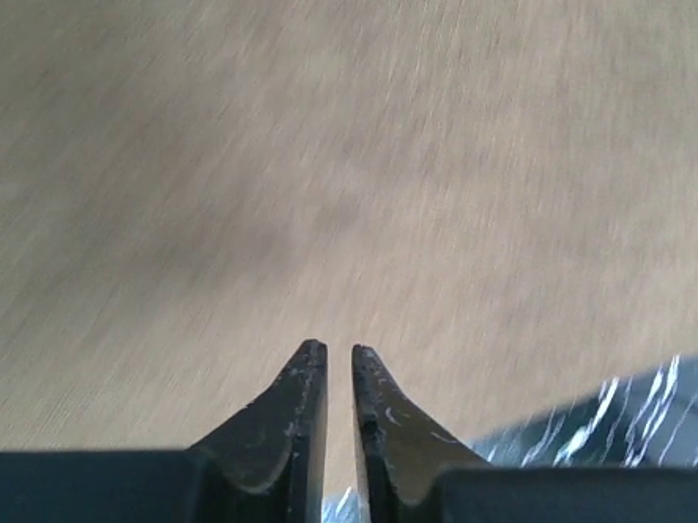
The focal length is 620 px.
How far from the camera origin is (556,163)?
0.680 feet

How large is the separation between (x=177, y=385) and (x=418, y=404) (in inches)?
3.80

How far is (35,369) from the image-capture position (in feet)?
0.50

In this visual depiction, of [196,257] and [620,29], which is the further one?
[620,29]

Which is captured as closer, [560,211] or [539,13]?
[539,13]

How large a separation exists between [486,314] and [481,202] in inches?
1.90

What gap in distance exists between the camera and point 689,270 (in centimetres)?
28.4

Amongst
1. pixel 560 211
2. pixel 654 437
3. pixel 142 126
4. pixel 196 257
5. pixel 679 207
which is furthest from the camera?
pixel 654 437

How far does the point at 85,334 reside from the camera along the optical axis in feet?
0.50

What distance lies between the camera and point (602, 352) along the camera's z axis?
0.28 metres

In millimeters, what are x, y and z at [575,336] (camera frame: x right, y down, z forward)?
(98, 32, 263)

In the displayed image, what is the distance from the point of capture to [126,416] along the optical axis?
171 mm

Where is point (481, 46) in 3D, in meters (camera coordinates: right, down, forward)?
(0.037, -0.059, 0.171)

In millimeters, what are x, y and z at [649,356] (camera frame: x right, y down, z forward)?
(152, 48, 306)

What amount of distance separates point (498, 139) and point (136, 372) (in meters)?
0.13

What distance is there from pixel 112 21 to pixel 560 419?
25.7cm

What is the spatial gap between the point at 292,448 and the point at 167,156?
0.279 feet

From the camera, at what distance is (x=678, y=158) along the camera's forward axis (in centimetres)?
23.9

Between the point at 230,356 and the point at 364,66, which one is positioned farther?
the point at 230,356

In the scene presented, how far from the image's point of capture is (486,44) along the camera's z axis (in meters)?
0.17

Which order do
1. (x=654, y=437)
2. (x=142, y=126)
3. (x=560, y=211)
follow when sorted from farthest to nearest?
(x=654, y=437), (x=560, y=211), (x=142, y=126)

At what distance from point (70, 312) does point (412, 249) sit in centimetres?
10.0

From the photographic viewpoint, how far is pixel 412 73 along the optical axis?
0.16 metres
